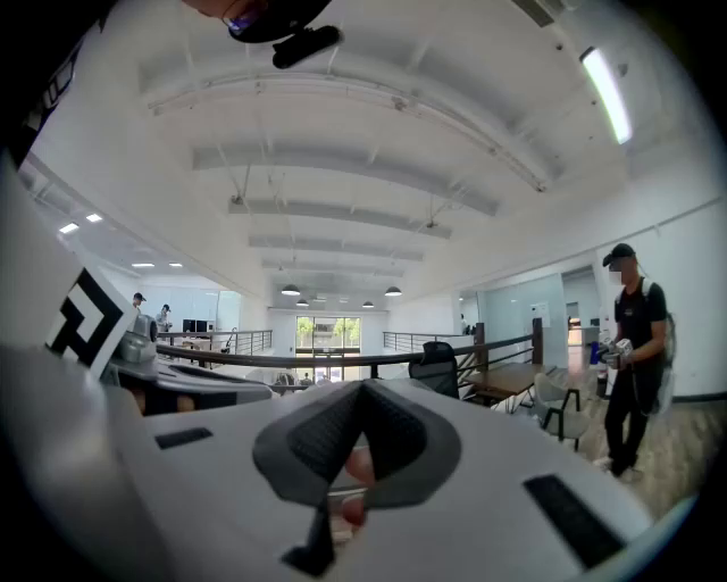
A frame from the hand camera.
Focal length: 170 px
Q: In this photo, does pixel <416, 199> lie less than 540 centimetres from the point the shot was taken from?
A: yes
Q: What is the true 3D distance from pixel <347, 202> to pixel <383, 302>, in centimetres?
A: I'd say 444.9 centimetres.
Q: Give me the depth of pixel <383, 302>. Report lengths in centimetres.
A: 695.9 centimetres, roughly.
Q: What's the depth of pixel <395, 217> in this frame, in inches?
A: Looks like 150.7 inches.
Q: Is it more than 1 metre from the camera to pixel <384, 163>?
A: yes
